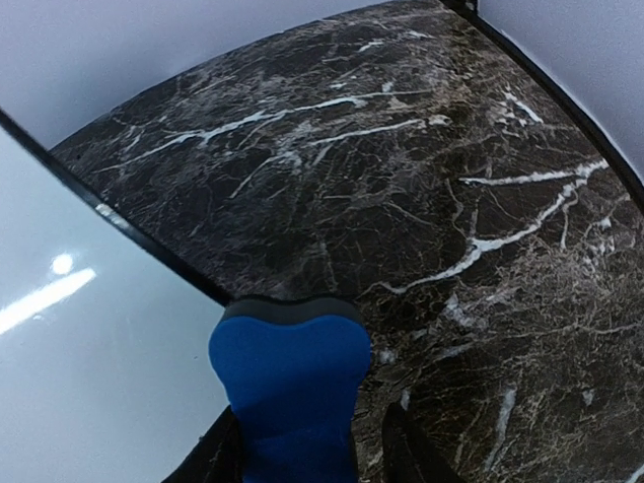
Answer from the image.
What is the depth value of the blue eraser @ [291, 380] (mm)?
Its depth is about 77 mm.
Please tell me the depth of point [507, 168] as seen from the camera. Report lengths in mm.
Close to 201 mm.
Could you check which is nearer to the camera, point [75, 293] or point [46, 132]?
Point [75, 293], it seems.
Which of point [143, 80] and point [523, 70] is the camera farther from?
Farther: point [143, 80]
